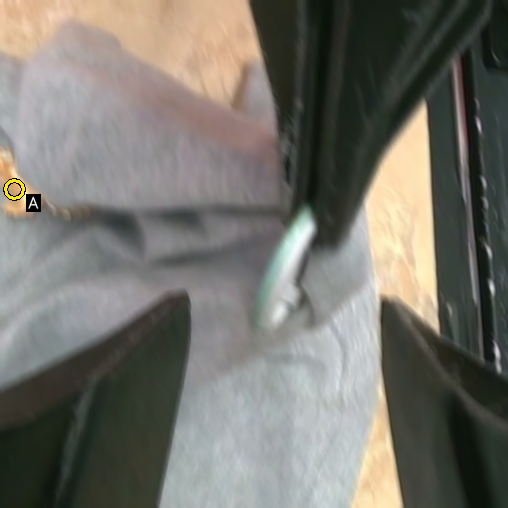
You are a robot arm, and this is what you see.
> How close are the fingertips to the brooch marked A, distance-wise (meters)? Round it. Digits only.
0.15
